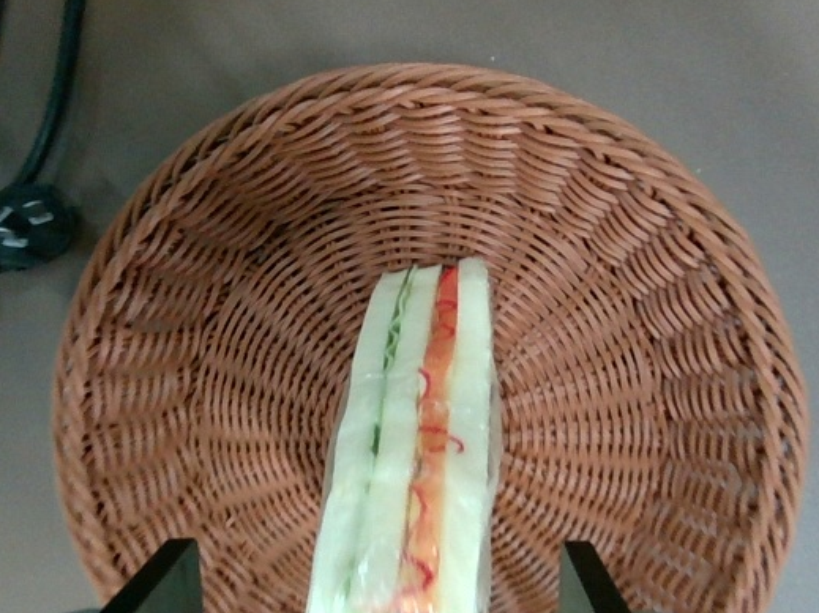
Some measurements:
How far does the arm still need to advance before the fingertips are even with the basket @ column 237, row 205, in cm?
Still 10.6 cm.
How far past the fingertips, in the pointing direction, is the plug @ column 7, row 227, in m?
0.120 m along the approach axis.
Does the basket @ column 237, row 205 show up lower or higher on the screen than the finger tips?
In the frame, the basket @ column 237, row 205 appears higher than the finger tips.
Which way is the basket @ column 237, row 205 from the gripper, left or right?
Left, as far as I can tell.
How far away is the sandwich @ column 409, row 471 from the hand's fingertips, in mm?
Something like 31 mm.
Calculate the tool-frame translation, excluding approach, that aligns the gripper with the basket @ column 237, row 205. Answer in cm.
Move 6.7 cm left and 9.7 cm up.
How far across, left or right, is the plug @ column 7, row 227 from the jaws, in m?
0.172 m left, roughly.
